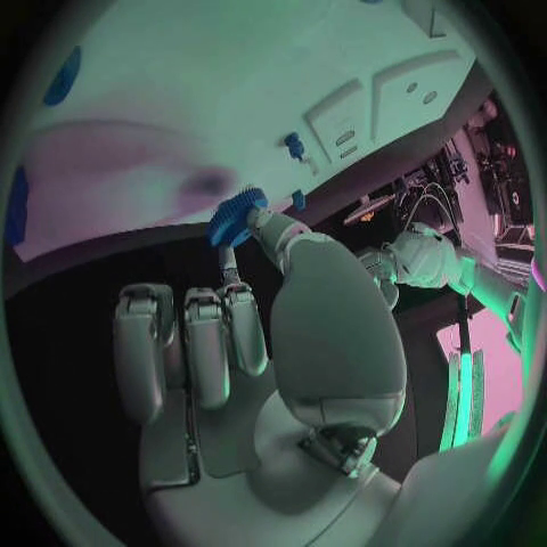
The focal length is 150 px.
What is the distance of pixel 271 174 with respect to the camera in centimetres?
17.1

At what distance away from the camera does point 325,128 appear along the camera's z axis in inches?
4.37

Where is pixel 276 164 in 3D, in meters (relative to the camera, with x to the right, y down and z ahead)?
(0.008, -0.096, 0.154)

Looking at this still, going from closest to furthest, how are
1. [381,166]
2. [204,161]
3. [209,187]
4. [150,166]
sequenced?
1. [150,166]
2. [204,161]
3. [209,187]
4. [381,166]

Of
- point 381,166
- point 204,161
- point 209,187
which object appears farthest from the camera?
point 381,166

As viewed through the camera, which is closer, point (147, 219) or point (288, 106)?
point (288, 106)

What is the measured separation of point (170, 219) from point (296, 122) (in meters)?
0.153

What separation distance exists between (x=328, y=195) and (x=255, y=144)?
0.946 ft

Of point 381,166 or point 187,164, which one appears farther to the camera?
point 381,166

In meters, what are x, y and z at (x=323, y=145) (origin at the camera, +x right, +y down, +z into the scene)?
(0.057, -0.108, 0.136)

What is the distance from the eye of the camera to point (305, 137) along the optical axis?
12.6cm

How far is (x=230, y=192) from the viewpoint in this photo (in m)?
0.166

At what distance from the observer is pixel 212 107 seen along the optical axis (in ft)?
0.217

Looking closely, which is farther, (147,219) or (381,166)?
(381,166)

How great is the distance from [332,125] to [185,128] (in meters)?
0.122

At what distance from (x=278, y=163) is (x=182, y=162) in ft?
0.331

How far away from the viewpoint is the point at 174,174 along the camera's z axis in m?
0.100

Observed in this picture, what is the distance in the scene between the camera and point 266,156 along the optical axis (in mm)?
135

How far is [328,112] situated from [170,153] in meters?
0.122

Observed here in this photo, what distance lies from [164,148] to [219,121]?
39mm

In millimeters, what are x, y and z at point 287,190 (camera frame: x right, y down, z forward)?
(30, -105, 232)

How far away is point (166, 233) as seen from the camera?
182mm

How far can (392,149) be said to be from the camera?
0.644 feet
